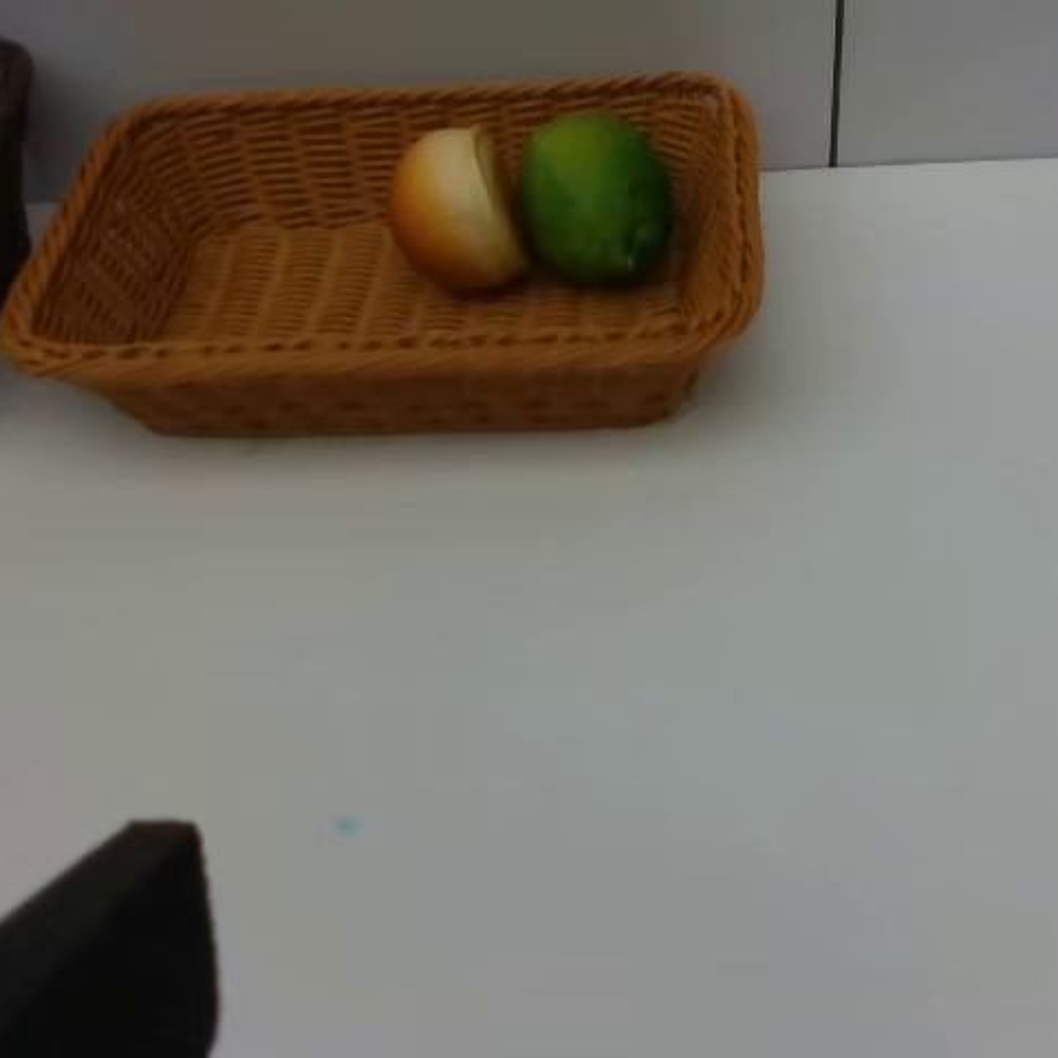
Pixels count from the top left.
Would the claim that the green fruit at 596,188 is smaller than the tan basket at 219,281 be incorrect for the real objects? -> No.
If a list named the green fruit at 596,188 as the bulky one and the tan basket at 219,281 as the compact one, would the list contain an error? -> Yes.
